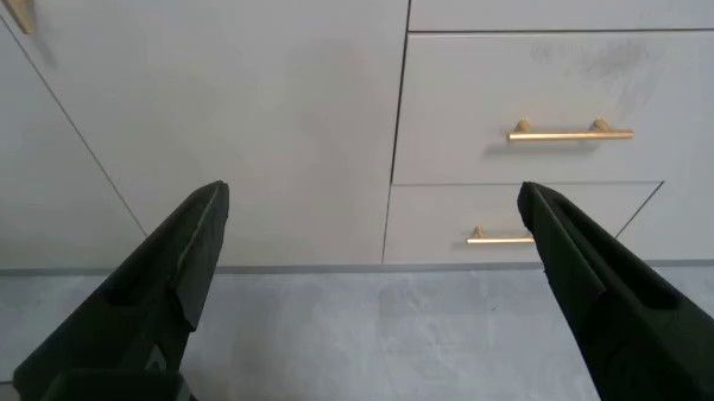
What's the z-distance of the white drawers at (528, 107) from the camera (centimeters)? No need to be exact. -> 52 cm.
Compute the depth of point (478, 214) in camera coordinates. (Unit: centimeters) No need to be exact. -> 71 cm.
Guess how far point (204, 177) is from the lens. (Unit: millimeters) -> 611 mm.
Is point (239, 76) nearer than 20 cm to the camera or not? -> No.
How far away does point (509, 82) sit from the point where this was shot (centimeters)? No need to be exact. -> 49 cm.
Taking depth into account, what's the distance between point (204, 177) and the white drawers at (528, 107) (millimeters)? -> 485 mm.
